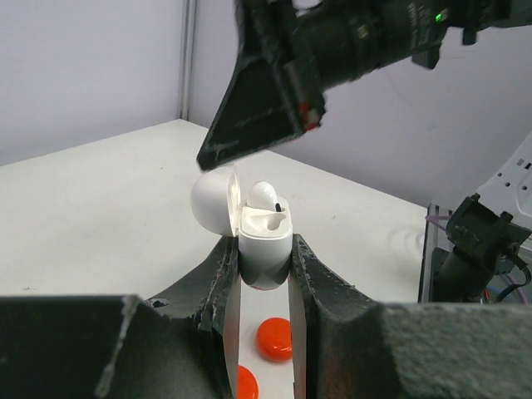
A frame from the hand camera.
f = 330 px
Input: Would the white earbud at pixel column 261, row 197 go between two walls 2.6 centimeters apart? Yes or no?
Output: Yes.
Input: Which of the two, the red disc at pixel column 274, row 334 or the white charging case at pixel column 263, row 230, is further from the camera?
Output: Looks like the red disc.
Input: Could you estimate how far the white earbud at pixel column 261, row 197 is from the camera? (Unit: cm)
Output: Close to 13.7 centimeters.
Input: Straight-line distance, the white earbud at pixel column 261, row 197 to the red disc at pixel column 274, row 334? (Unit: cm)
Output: That's roughly 25.6 centimeters.
